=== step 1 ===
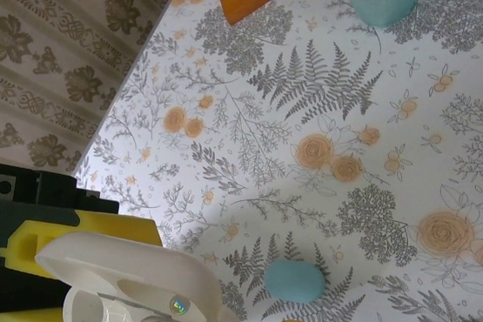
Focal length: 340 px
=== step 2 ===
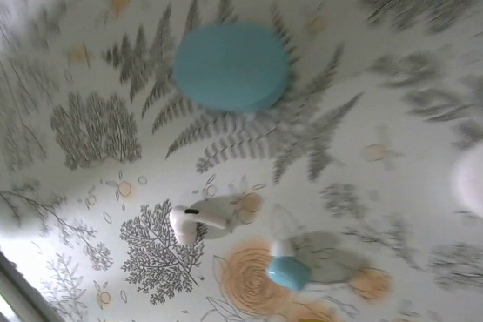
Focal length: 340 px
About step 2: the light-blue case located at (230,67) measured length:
60 mm
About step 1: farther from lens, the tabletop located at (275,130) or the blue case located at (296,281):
The tabletop
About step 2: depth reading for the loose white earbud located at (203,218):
188 mm
